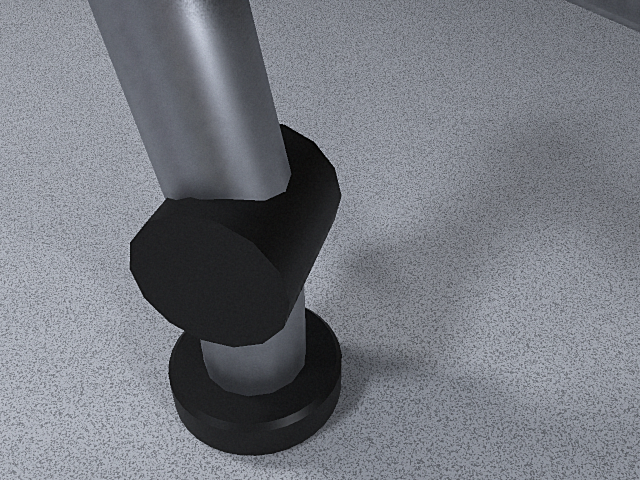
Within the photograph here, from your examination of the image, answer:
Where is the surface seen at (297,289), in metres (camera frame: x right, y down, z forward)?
(-0.012, 0.027, 0.348)

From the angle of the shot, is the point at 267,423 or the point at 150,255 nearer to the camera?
the point at 150,255

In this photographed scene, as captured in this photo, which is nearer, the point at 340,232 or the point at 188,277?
the point at 188,277

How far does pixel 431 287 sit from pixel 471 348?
7.5 centimetres

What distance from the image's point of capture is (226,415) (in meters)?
0.417

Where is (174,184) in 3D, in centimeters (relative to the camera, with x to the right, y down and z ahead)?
(-7.7, -2.9, 33.1)

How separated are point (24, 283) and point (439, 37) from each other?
0.747 m

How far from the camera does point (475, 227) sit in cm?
63.2

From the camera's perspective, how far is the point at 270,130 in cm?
33.1

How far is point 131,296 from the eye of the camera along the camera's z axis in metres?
0.555

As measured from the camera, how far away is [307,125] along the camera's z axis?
0.796m

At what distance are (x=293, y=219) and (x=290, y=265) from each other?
28 mm

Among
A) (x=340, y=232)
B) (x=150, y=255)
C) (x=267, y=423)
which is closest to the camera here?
(x=150, y=255)

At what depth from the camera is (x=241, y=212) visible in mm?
327

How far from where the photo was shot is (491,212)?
0.652m

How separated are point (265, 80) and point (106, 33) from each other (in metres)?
0.080

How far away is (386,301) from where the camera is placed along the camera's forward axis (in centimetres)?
55.0

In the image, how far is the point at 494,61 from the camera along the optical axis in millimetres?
949

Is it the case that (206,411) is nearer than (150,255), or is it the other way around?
(150,255)

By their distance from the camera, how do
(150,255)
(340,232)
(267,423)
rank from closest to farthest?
(150,255) < (267,423) < (340,232)

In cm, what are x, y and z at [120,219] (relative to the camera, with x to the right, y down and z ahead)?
(-20.4, -2.1, 64.3)

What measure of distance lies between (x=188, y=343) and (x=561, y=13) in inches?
37.72

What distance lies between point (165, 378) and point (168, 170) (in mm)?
217
